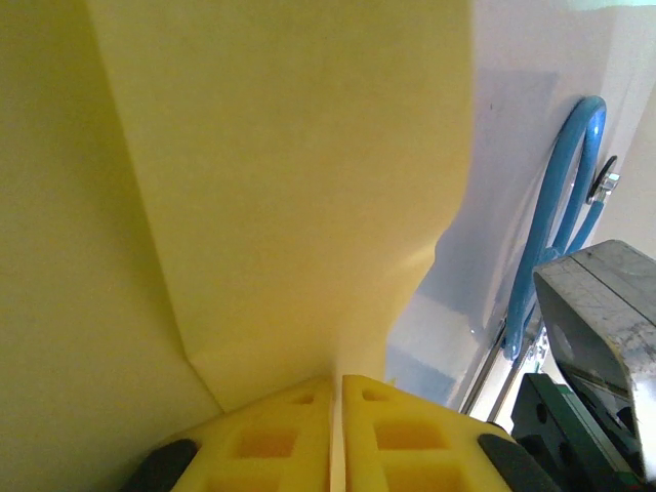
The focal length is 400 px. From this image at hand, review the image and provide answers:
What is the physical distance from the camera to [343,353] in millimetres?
99

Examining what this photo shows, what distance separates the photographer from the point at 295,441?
2.54 inches

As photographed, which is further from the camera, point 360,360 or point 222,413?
point 360,360

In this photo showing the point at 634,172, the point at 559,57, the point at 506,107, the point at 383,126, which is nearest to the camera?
the point at 383,126

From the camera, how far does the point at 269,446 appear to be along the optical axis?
0.232ft

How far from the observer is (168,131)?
47 mm

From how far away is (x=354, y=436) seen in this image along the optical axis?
0.064 m

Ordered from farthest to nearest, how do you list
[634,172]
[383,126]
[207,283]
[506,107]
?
1. [634,172]
2. [506,107]
3. [383,126]
4. [207,283]

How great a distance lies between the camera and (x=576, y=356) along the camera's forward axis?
0.107 metres

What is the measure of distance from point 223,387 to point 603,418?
115 mm

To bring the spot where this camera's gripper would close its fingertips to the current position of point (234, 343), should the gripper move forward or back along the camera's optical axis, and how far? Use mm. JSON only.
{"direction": "back", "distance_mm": 25}

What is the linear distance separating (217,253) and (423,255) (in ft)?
0.231

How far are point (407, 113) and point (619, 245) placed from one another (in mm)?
66

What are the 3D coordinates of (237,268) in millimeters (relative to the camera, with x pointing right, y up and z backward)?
(-15, -4, -64)

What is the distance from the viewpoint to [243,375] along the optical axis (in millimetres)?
73

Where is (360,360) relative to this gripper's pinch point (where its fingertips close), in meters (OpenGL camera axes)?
(0.007, 0.004, -0.013)

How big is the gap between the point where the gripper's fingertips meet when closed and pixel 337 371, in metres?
0.007

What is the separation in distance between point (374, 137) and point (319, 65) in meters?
0.021

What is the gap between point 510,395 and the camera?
297 millimetres

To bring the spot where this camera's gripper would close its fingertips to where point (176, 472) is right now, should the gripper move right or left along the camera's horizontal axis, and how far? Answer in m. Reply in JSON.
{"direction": "left", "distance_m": 0.023}

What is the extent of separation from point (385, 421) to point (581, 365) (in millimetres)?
69

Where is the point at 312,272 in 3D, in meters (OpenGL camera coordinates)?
(-0.003, -0.005, -0.079)

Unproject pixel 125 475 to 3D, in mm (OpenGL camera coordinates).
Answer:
(-31, -35, -60)

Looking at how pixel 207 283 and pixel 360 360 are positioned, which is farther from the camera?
pixel 360 360

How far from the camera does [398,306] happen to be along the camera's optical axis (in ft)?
0.372

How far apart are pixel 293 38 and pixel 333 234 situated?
0.119 ft

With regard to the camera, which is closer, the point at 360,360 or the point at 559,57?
the point at 360,360
